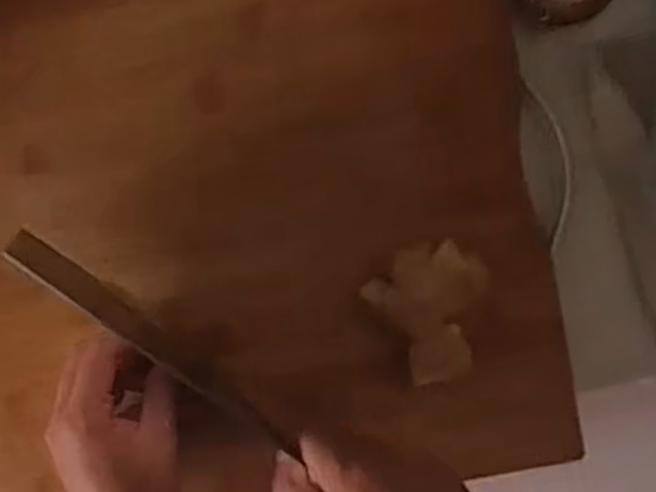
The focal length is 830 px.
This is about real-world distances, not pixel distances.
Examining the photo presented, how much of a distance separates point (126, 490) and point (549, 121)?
1.102 feet

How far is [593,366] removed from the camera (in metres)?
0.60

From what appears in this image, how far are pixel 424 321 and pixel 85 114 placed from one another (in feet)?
0.77

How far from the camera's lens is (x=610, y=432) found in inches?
69.06

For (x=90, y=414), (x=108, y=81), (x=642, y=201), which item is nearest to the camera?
(x=90, y=414)

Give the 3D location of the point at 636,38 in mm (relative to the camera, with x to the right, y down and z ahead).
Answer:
(182, -128, 590)

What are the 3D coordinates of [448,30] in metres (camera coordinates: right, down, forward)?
(0.065, -0.126, 0.527)

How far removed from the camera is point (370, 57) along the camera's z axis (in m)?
0.52

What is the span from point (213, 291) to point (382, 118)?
144mm

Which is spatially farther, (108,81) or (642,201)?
(642,201)

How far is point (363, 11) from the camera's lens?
1.692 feet

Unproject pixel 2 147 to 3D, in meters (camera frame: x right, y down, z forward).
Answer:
(-0.195, -0.061, 0.474)

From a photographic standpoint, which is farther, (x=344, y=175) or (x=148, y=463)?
(x=344, y=175)

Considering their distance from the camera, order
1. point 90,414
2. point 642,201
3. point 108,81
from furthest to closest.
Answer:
1. point 642,201
2. point 108,81
3. point 90,414

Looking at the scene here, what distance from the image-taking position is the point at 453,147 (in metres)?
0.53

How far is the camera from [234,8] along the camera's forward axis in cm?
49.8

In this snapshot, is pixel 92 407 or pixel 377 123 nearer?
pixel 92 407

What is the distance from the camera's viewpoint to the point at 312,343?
0.52 m

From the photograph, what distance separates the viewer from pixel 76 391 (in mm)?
428

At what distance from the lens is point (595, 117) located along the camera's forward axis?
22.41 inches

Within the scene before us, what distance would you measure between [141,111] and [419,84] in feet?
0.54

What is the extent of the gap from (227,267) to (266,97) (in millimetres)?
104

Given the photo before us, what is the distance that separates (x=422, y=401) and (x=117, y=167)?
232 millimetres
